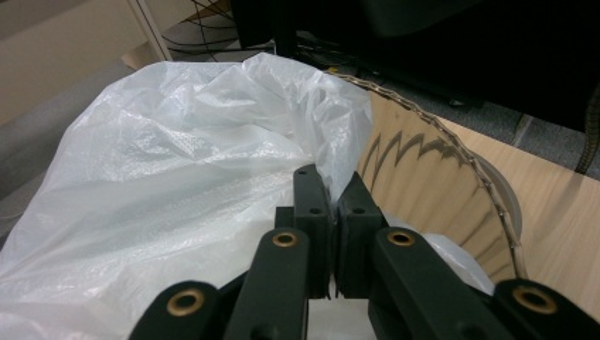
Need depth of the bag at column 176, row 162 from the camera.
It's 161 mm away.
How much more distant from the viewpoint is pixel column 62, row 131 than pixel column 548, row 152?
Roughly 358 mm farther from the camera.
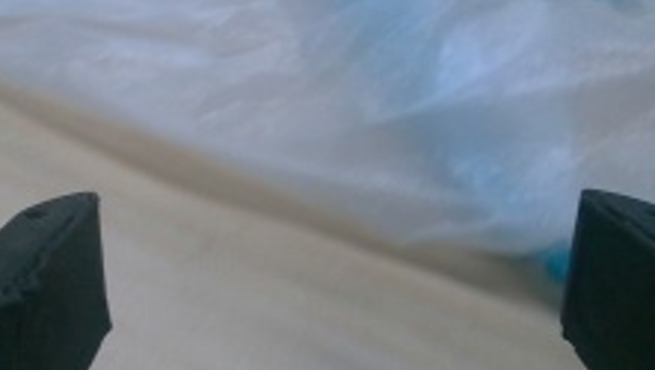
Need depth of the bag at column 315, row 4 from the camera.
It's 214 mm away.
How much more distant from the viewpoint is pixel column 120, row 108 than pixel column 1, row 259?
Roughly 109 mm farther from the camera.
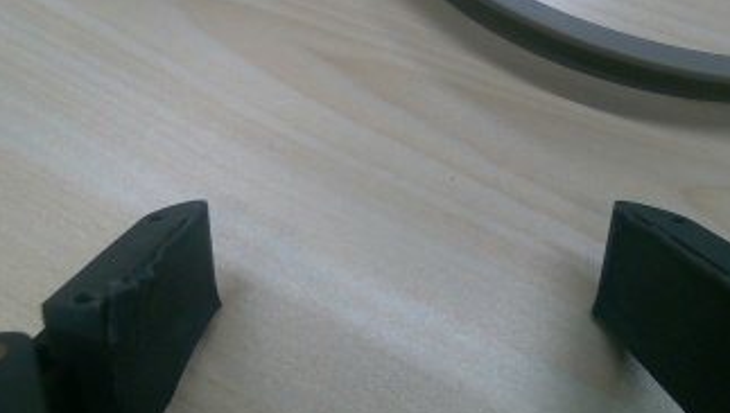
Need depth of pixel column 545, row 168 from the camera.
It's 119 mm away.
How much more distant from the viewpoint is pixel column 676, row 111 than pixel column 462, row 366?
Roughly 29 mm farther from the camera.
